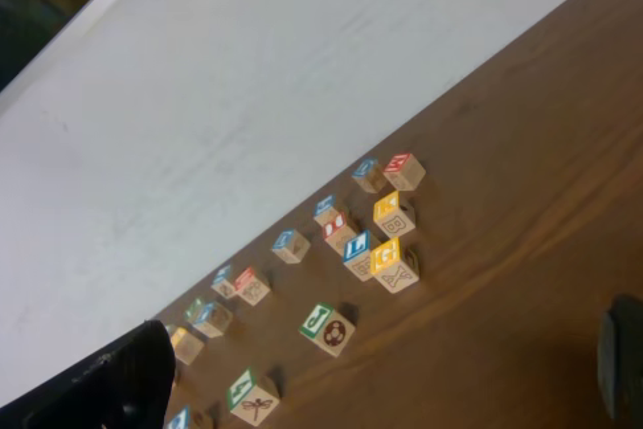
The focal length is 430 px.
Is the pale block at (x=394, y=265) sitting left or right of the fingertips? Tell me briefly.
Easy: right.
Forward gap along the gripper's axis between gripper tips and the pale block at (x=394, y=265)? (Unit: inches) Tell me briefly.
Approx. 8.8 inches.
